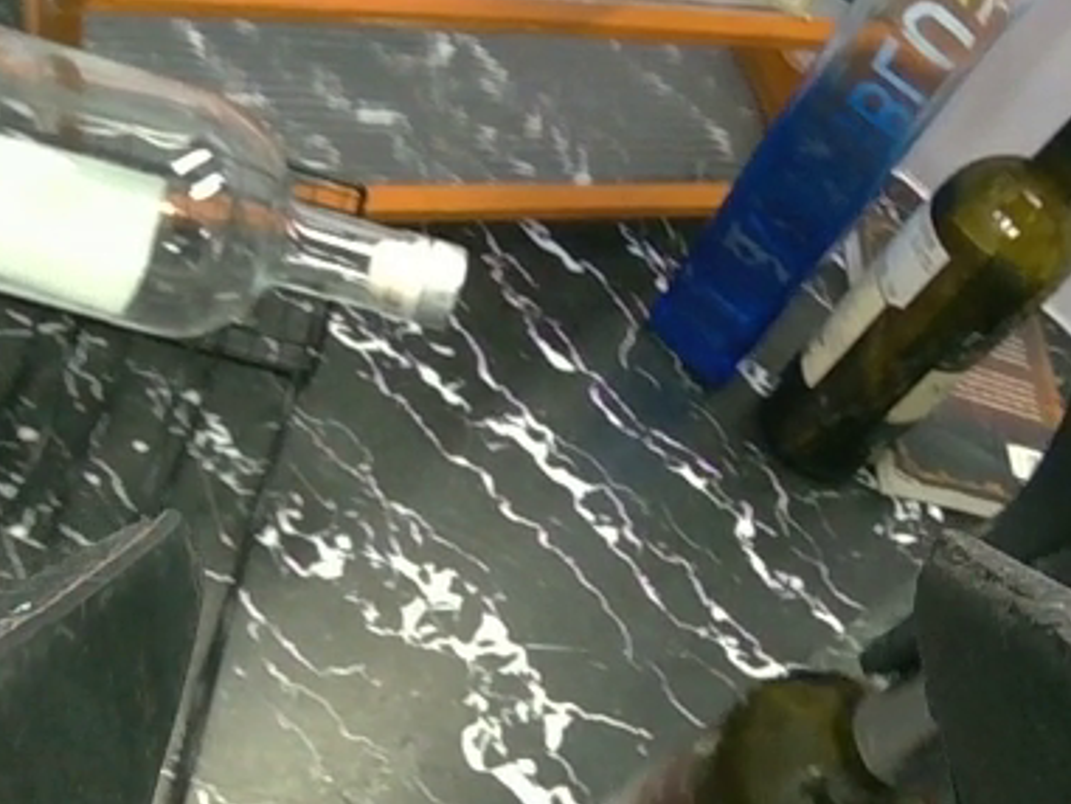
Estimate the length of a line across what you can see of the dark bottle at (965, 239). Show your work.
Physical size ≈ 6.9 cm
Edges: (928, 202), (1033, 308)
Size in the image = √((1033 - 928)² + (308 - 202)²) = 149 px
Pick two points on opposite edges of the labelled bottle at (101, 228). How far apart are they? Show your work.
Physical size ≈ 8.9 cm
Edges: (78, 313), (145, 75)
Size in the image = √((145 - 78)² + (313 - 75)²) = 247 px
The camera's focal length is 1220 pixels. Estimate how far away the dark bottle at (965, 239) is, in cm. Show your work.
Distance = focal length · physical size / size in the image = 1220 · 6.9 / 149 = 56.5 cm
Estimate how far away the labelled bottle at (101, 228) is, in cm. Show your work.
Distance = focal length · physical size / size in the image = 1220 · 8.9 / 247 = 44.0 cm
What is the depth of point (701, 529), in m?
0.647
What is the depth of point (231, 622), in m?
0.534
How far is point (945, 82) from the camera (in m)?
0.532
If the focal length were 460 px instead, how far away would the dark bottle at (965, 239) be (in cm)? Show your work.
Distance = focal length · physical size / size in the image = 460 · 6.9 / 149 = 21.3 cm
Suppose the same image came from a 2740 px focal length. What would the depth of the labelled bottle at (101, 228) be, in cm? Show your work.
Distance = focal length · physical size / size in the image = 2740 · 8.9 / 247 = 98.7 cm
